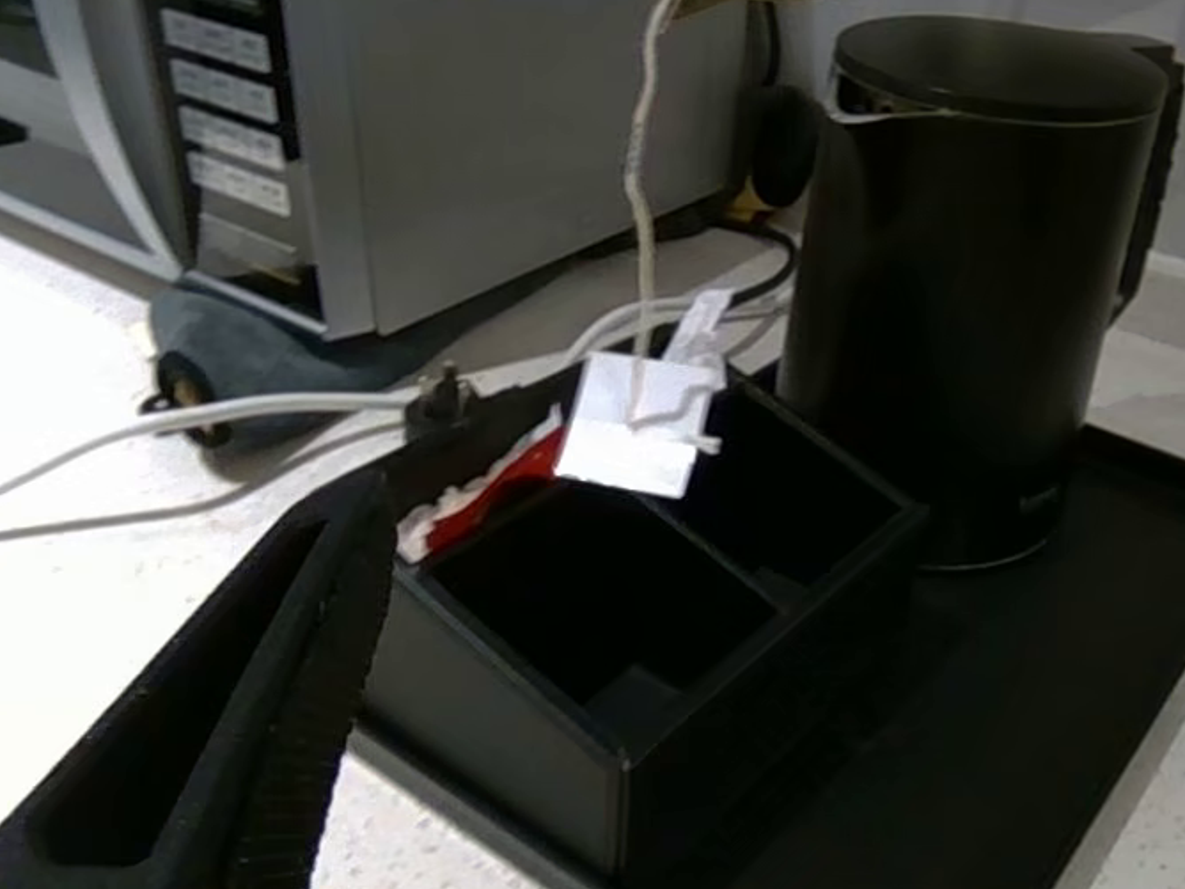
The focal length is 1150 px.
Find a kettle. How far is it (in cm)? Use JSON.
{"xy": [996, 144], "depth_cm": 37.3}
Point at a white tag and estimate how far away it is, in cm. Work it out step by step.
Position in the image: (634, 449)
Edges: (574, 412), (705, 434)
Span in the image = √((705 − 574)² + (434 − 412)²) = 133 px
Physical span ≈ 4.3 cm
Distance from the camera = focal length × physical span ÷ span in the image = 1150 × 4.3 ÷ 133 = 37.2 cm
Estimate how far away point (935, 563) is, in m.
0.451
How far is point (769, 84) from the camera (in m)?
0.731
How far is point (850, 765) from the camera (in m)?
0.369
